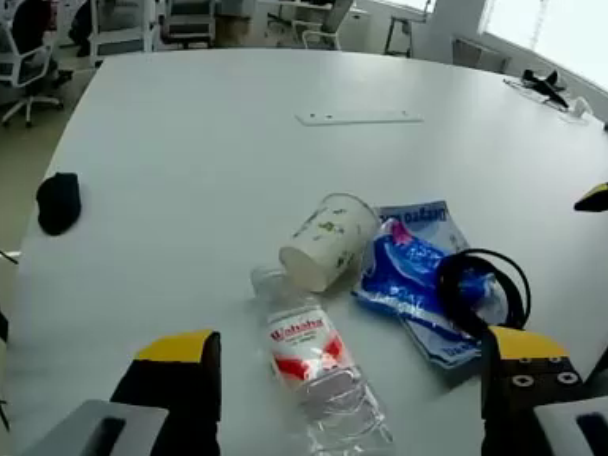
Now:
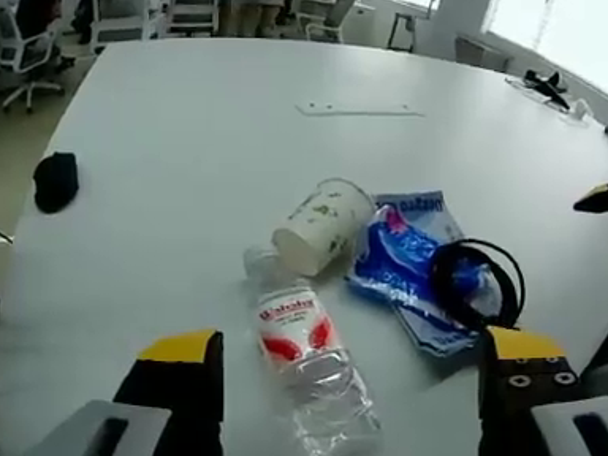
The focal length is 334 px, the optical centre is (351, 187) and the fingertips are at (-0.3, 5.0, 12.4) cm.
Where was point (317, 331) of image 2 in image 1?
[328, 349]
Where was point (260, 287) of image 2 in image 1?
[269, 306]
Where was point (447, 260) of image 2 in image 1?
[453, 270]
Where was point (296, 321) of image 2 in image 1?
[307, 341]
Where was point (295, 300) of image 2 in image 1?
[304, 319]
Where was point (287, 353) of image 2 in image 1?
[299, 372]
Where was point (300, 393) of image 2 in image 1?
[312, 410]
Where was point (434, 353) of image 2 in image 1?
[444, 365]
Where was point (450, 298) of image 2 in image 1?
[457, 308]
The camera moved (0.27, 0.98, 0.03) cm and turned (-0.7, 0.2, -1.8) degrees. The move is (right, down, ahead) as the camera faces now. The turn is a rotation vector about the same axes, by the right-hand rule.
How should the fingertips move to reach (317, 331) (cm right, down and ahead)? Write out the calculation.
Match in image 1: (328, 349)
Lens distortion: too large to triangulate
Estimated depth: about 19.7 cm
Right of the camera: about -2.2 cm
Down from the camera: about 9.1 cm
From the fingertips = (right, down, depth) - fingertips = (-2.2, 9.1, 19.7) - (-0.3, 5.0, 12.4) = (-1.9, 4.1, 7.3) cm
Between the fingers? no
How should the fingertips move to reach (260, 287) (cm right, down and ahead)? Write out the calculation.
Match in image 1: (269, 306)
Lens distortion: too large to triangulate
Estimated depth: about 27.4 cm
Right of the camera: about -7.9 cm
Down from the camera: about 8.7 cm
From the fingertips = (right, down, depth) - fingertips = (-7.9, 8.7, 27.4) - (-0.3, 5.0, 12.4) = (-7.6, 3.7, 15.0) cm
Between the fingers? no
